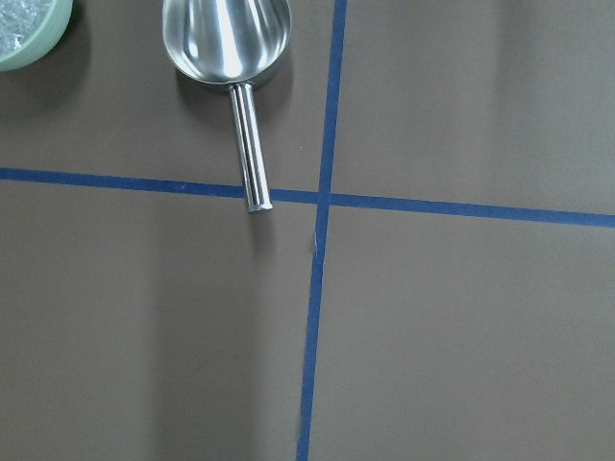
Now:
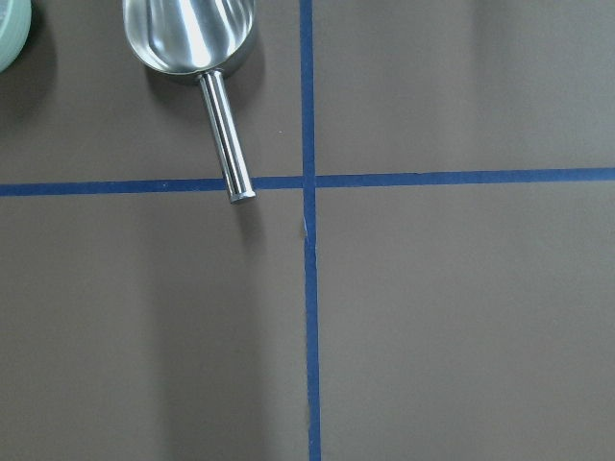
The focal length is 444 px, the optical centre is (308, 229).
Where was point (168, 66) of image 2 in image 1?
[200, 74]
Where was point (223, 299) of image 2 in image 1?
[228, 304]
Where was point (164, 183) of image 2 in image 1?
[183, 185]
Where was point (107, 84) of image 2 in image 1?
[137, 82]
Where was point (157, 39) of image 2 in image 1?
[192, 45]
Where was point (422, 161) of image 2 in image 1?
[435, 190]
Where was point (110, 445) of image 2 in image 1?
[102, 435]
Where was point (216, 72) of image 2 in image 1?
[247, 85]
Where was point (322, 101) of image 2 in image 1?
[345, 122]
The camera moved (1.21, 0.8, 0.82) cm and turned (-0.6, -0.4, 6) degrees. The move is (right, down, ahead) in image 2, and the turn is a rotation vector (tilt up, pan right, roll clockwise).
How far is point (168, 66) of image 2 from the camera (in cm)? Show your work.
Same point in image 1: (200, 74)
Lens distortion: small
Without the rotation = (200, 74) rotated by (0.6, 0.4, -6) degrees = (187, 81)
Parallax in x = 187 - 168 = 19 px
Pixels from centre = 187 - 308 = -121 px
Depth = (focal length × move right - pixels from centre × move ahead) / parallax = (444 × 1.21 - (-121) × 0.82) / 19 = (537.24 - (-99.22)) / 19 = 636.46 / 19 = 33.5 cm
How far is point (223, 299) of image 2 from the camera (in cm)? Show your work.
Same point in image 1: (228, 304)
Lens distortion: small
Without the rotation = (228, 304) rotated by (0.6, 0.4, -6) degrees = (239, 307)
Parallax in x = 239 - 223 = 16 px
Pixels from centre = 239 - 308 = -69 px
Depth = (focal length × move right - pixels from centre × move ahead) / parallax = (444 × 1.21 - (-69) × 0.82) / 16 = (537.24 - (-56.58)) / 16 = 593.82 / 16 = 37.1 cm
